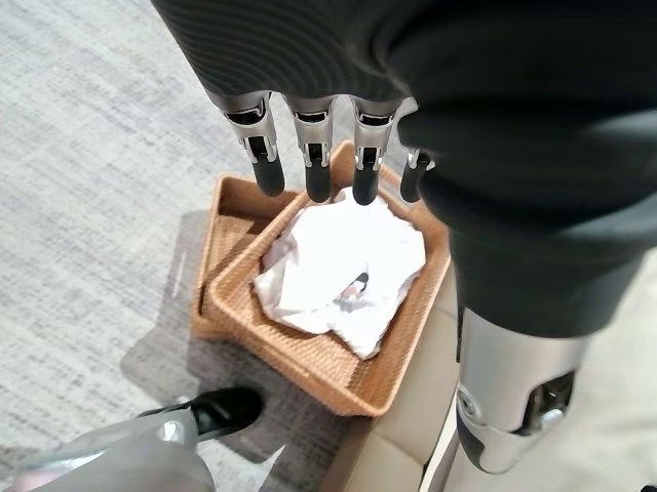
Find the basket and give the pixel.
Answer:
[407, 354]

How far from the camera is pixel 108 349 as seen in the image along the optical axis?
0.493 metres

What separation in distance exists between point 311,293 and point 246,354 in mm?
201

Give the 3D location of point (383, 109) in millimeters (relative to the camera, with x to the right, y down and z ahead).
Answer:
(19, -62, 128)

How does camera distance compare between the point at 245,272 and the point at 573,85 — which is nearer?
the point at 573,85

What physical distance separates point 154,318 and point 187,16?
560 millimetres

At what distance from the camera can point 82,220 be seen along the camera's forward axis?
0.540 m

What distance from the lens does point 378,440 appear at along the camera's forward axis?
0.412 meters

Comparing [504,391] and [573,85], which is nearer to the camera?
[573,85]

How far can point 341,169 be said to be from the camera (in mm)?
582

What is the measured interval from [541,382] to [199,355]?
56.5 centimetres

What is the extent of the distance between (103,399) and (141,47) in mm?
710

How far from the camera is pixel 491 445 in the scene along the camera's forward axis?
8.4cm

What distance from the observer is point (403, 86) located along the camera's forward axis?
6.2 cm

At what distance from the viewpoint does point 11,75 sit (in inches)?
22.24

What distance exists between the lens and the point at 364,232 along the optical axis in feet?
1.739

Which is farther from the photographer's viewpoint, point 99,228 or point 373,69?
point 99,228

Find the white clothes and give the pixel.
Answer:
(344, 267)

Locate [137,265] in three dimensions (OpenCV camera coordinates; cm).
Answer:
(-33.9, 0.3, 55.1)
